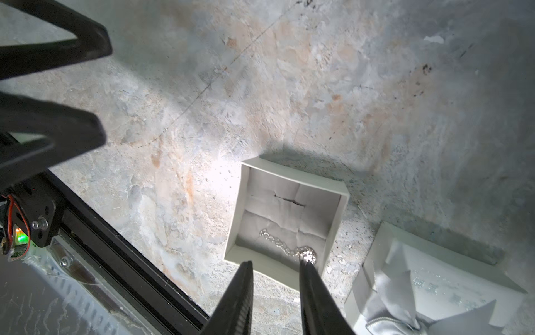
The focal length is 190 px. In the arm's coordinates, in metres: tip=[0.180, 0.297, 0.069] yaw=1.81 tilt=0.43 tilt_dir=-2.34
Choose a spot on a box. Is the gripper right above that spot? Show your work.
Box: at (294, 203)
Spot straight below the gripper: (291, 223)
Gap right in the picture ≈ 0.002 m
Gap up in the picture ≈ 0.016 m
Picture right, in the arm's axes = (cos(yaw), sin(yaw)) = (cos(1.81), sin(1.81)) = (-0.237, 0.972)
Picture up, in the arm's axes = (-sin(yaw), cos(yaw)) = (-0.972, -0.237)
Move = gap right × picture right + gap up × picture up = 0.002 × (-0.237, 0.972) + 0.016 × (-0.972, -0.237) = (-0.016, -0.002) m
New position = tip + move = (0.180, 0.297) + (-0.016, -0.002) = (0.164, 0.295) m
Distance to move = √((-0.016)² + (-0.002)²) = 0.016 m
Lined up (within 0.02 m)? 0.016 < 0.02, so yes
